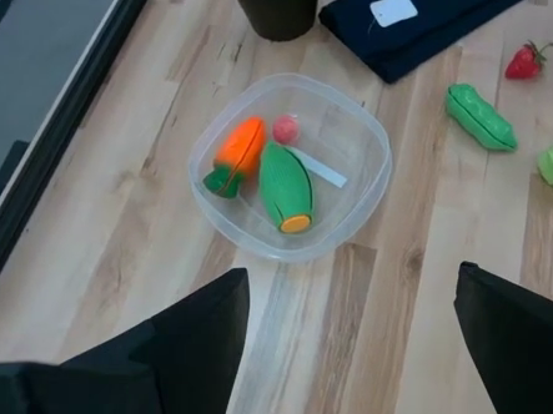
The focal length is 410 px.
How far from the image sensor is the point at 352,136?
42.6 centimetres

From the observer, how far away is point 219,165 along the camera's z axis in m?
0.39

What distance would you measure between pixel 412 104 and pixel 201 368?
41.8 cm

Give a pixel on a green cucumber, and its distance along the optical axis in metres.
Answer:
(481,117), 0.387 metres

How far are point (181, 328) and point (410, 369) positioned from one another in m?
0.32

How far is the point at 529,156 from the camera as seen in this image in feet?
1.28

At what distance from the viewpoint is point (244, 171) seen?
395 millimetres

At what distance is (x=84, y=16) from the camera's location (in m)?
1.76

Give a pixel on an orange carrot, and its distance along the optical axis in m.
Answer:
[236, 150], 0.395 m

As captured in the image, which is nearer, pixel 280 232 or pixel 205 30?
pixel 280 232

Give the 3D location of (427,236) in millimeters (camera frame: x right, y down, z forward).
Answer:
(146, 28, 377)

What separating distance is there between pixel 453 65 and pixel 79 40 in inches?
66.28

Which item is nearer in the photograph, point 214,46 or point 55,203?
point 55,203

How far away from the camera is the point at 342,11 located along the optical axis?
46.8cm

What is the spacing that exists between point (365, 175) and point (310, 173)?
56mm

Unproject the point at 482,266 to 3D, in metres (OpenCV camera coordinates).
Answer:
(0.192, 0.055, 0.358)

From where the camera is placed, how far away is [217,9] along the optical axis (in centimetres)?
52.4

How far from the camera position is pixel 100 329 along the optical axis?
1.283 feet
